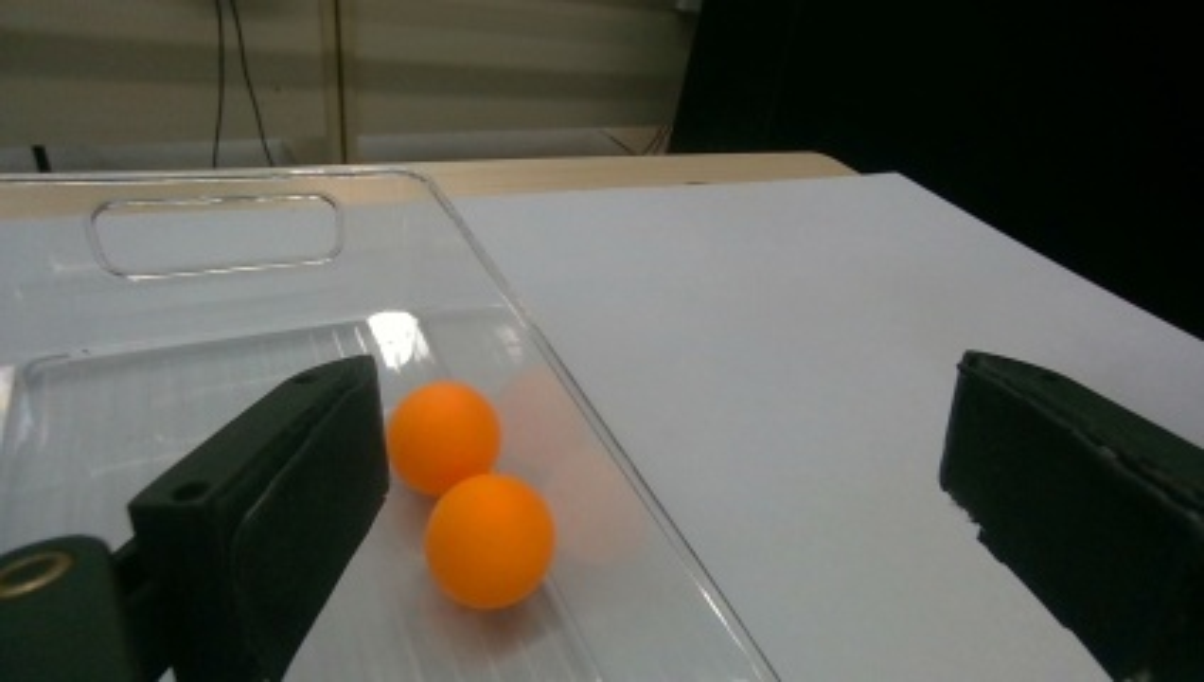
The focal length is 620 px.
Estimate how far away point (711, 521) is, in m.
0.250
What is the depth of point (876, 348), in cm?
38.0
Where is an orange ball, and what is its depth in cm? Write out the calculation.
Pixel: (489, 529)
Opposite edges: (489, 475), (489, 606)
Apparent span = 606 - 475 = 131 px
Physical span ~ 3.8 cm
Depth = focal length * physical span / apparent span = 620 * 3.8 / 131 = 18.0 cm
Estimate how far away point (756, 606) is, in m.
0.225
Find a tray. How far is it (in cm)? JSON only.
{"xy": [194, 282], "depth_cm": 26.0}
